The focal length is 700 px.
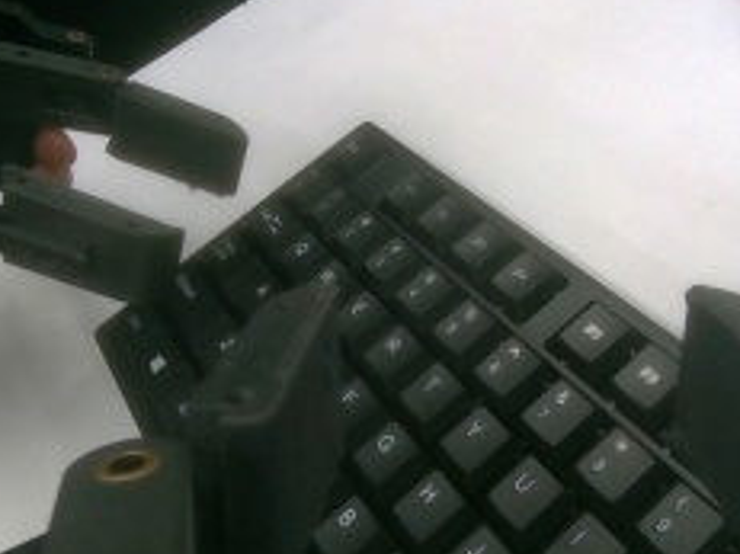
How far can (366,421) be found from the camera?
0.186 m

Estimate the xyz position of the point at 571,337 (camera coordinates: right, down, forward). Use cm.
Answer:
(5.2, 1.6, 17.5)

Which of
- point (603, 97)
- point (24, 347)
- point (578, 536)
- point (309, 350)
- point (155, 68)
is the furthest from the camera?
point (155, 68)

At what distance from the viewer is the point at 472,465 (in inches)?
6.51

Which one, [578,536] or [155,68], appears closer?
[578,536]

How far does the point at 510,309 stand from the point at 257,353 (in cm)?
12.0

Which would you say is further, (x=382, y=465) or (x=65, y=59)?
(x=65, y=59)

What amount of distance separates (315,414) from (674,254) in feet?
0.517

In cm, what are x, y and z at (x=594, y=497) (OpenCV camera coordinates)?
(5.0, 5.0, 15.1)

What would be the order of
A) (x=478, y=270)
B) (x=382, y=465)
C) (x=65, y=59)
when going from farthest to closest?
(x=65, y=59), (x=478, y=270), (x=382, y=465)

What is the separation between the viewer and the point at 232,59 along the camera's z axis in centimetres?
38.1

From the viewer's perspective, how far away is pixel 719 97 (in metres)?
0.240

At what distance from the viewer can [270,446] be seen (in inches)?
2.75

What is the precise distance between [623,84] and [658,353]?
0.139m

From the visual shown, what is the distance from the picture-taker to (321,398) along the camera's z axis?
89 mm

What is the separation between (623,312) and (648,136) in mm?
94

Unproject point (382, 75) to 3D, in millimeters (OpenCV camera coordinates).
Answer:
(7, -93, 323)

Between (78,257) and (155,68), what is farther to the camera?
(155,68)

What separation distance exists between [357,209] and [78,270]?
3.61 inches

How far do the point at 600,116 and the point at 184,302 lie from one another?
0.541 ft

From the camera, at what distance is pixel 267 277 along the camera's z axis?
235 mm

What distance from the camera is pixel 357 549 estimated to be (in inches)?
6.49

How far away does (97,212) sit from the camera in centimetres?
17.5
